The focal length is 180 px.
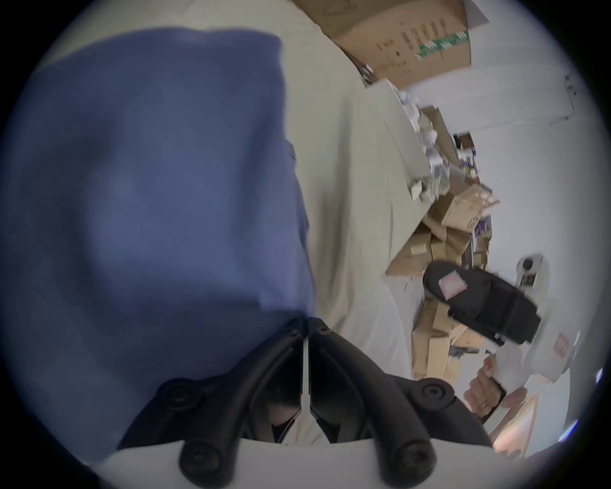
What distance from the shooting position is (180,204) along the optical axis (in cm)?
8.3

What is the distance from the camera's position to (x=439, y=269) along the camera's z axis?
0.415 ft

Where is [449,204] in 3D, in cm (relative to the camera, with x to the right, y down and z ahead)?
(81.6, -23.2, 80.2)

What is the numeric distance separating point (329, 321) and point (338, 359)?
0.291 ft

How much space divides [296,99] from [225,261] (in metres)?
0.176

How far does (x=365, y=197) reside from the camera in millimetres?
210

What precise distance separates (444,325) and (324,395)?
2.095 meters

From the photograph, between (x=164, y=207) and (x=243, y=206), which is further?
(x=243, y=206)

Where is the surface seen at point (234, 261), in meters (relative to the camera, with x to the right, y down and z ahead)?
(-0.042, 0.009, 0.100)

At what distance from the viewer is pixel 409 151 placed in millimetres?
379

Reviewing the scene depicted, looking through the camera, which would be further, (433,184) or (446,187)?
(446,187)

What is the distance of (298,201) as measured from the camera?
0.137 m

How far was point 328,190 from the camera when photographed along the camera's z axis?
16.4 centimetres

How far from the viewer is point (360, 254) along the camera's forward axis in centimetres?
18.9

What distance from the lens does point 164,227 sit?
0.253 ft

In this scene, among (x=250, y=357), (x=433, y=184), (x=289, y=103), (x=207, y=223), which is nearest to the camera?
(x=250, y=357)

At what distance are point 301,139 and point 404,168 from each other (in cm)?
36.2

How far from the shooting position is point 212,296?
89 mm

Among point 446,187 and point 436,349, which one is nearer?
point 446,187

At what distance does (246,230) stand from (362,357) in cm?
9.3

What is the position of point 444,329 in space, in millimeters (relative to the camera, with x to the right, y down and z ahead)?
(1432, 868, 1379)

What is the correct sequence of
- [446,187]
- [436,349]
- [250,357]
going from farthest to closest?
1. [436,349]
2. [446,187]
3. [250,357]

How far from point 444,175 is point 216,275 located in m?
0.767
